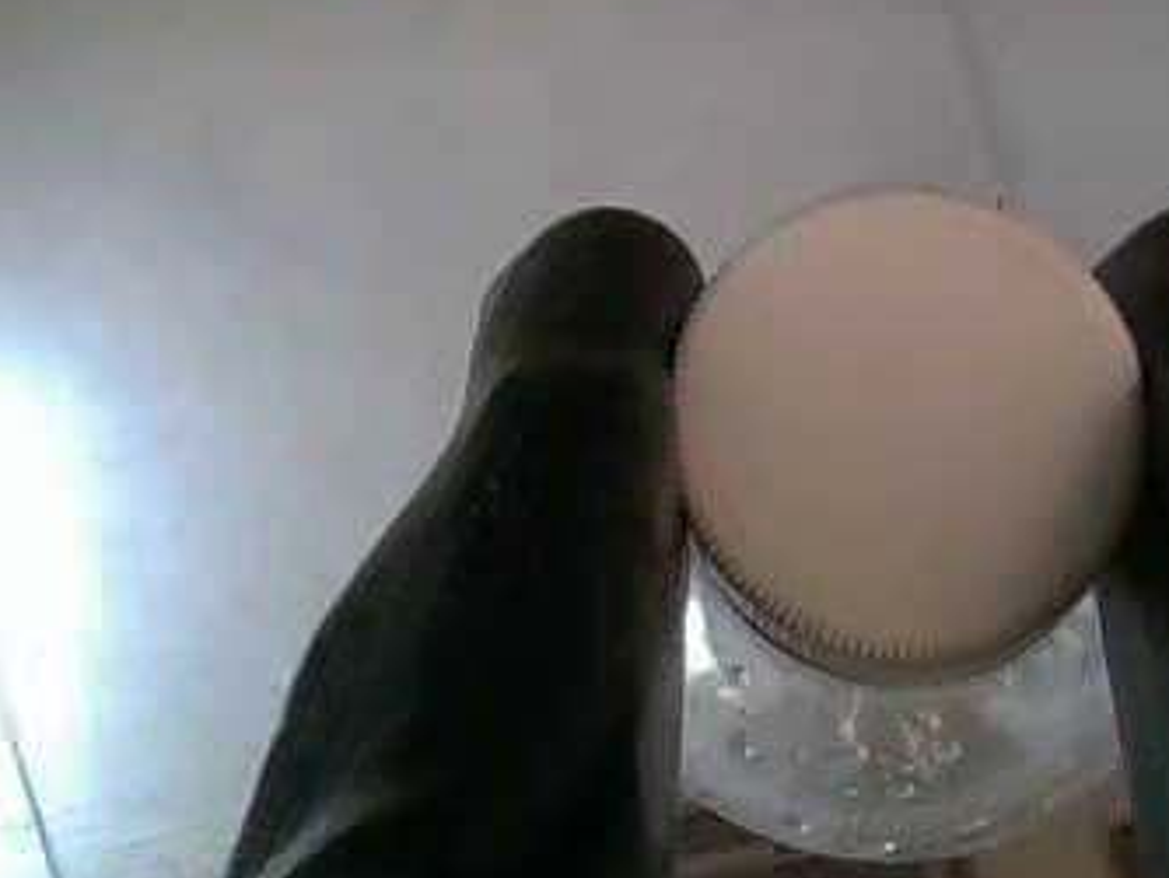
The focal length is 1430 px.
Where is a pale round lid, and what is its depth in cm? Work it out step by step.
Pixel: (908, 376)
Edges: (908, 194), (908, 673)
Size in the image = 673 - 194 = 479 px
Physical size ≈ 2.8 cm
Depth = focal length · physical size / size in the image = 1430 · 2.8 / 479 = 8.4 cm
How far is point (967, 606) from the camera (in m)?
0.079
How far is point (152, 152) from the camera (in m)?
0.712
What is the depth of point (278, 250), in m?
0.703
